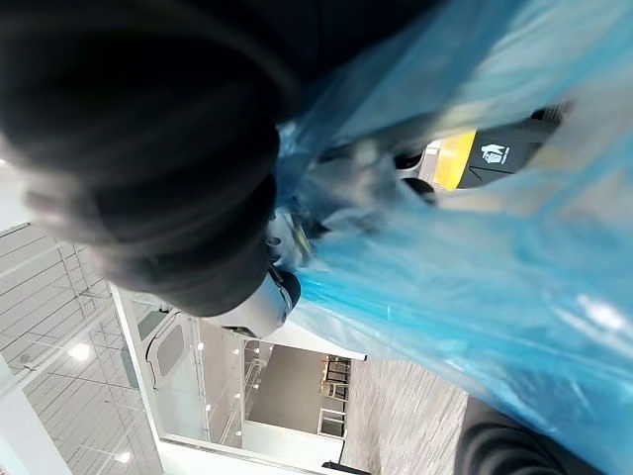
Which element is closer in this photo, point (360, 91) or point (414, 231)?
point (360, 91)

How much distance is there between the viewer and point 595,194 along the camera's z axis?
0.471 feet

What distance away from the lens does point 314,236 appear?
10.1 cm

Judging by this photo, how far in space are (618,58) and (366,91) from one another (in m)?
0.117

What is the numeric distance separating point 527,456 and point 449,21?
0.884ft

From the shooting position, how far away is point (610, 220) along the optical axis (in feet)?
0.462

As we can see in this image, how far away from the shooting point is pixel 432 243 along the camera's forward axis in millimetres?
132

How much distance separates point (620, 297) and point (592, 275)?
1.5 centimetres

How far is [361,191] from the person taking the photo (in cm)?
9.4

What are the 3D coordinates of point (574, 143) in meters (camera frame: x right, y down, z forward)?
(0.136, -0.054, 0.150)

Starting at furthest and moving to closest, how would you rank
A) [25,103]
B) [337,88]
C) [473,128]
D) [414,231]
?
1. [414,231]
2. [473,128]
3. [337,88]
4. [25,103]

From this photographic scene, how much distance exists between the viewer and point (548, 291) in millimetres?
146

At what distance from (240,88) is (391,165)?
5.6cm

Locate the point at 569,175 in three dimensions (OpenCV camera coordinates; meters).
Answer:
(0.133, -0.037, 0.149)

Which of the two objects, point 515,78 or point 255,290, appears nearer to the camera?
point 255,290

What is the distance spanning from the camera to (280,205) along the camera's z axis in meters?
0.092

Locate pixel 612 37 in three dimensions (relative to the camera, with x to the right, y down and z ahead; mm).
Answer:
(102, -71, 95)

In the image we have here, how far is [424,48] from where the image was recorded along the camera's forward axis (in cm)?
6.5

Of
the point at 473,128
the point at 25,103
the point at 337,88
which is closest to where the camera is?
the point at 25,103

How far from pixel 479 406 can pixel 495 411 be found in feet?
0.038

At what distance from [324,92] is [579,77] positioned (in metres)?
0.100

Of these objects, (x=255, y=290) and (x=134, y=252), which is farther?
(x=255, y=290)

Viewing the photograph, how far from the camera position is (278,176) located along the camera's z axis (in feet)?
0.270
